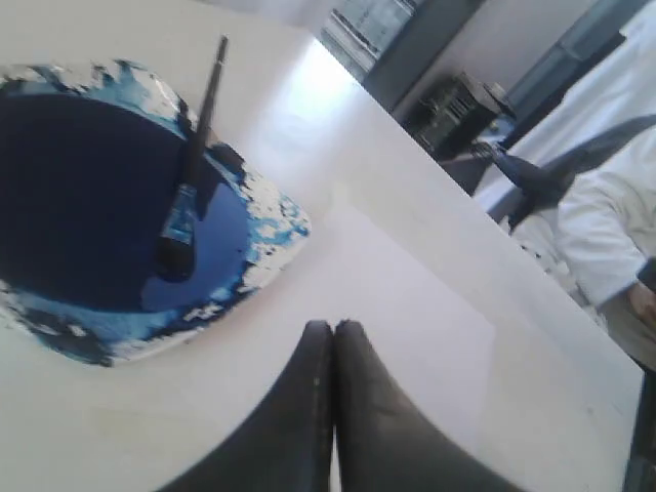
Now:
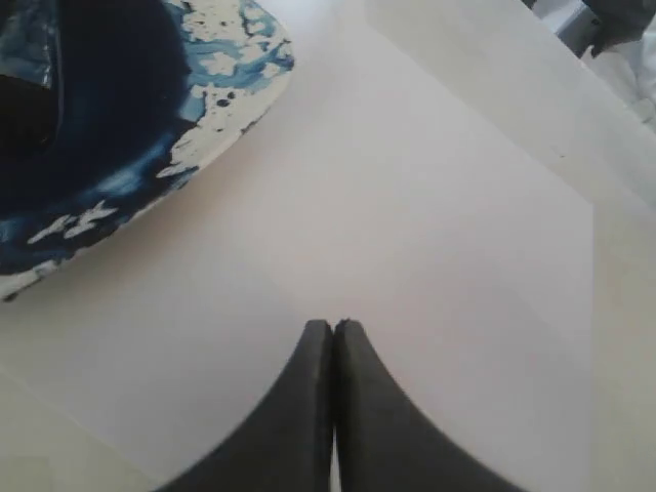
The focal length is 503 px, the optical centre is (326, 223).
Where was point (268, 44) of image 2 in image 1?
[294, 221]
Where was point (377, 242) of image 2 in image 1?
hidden
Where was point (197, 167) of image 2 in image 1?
[259, 287]
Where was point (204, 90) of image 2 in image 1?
[258, 246]
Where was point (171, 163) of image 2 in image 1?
[244, 285]
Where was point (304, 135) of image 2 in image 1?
[311, 272]
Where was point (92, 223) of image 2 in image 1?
[213, 313]
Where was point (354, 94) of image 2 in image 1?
[341, 248]
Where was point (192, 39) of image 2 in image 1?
[252, 217]
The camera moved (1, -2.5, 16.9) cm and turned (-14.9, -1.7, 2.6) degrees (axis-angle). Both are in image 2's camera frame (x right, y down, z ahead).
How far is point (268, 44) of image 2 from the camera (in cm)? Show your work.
In image 1: (294, 221)
Lens distortion: small
Without the rotation = (294, 221) rotated by (14.9, 1.7, -2.6) degrees = (305, 88)
Parallax in y = 88 - 44 = 44 px
Pixels from centre = 88 - 223 = -135 px
Depth = (focal length * move down - pixels from centre * move ahead) / parallax = (503 * (-2.5) - (-135) * 16.9) / 44 = (-1257.5 - (-2281.5)) / 44 = 1024 / 44 = 23.3 cm
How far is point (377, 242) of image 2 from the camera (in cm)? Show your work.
In image 1: hidden, so can't triangulate
Estimated depth ~ 23.4 cm
